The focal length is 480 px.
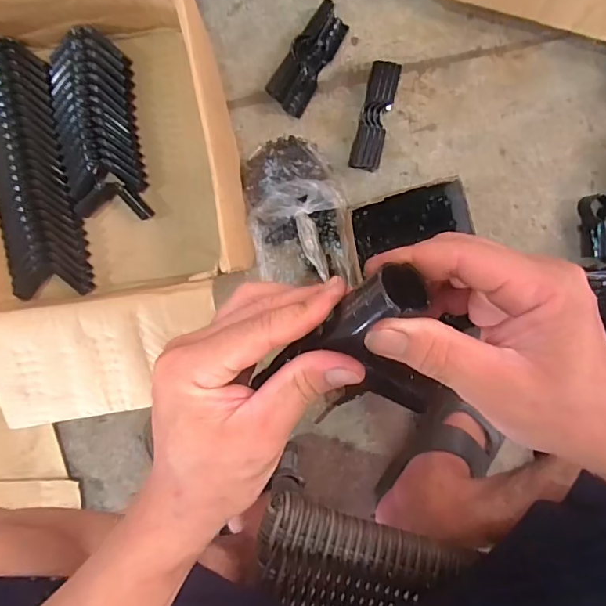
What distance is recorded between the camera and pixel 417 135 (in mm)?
615

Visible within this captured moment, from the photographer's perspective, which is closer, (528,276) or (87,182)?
(528,276)

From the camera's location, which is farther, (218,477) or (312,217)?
(312,217)

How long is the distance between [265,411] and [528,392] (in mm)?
121

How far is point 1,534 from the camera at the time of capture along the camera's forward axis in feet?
1.140

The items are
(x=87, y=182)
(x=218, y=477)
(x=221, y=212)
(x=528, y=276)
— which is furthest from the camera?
(x=87, y=182)

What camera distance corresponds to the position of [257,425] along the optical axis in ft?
0.771

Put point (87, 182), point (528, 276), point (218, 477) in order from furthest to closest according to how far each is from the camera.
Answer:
point (87, 182) > point (218, 477) > point (528, 276)

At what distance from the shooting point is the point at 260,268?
616mm

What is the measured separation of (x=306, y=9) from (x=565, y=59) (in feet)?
1.154

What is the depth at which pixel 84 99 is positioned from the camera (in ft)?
1.906

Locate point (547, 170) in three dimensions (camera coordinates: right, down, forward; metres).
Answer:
(0.325, -0.177, 0.611)

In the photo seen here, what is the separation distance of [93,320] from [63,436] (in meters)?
0.251

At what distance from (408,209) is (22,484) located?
2.060 feet

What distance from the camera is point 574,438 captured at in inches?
8.48

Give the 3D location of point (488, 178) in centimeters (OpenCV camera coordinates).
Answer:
(24.8, -16.8, 62.0)

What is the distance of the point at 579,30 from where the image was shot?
1.839ft

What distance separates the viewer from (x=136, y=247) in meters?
0.627

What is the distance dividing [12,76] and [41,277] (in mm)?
247

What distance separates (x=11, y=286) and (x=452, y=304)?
552mm

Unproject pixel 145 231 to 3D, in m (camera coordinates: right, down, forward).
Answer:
(-0.205, -0.094, 0.624)

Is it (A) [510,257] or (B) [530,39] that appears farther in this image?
(B) [530,39]

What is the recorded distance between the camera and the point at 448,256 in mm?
226
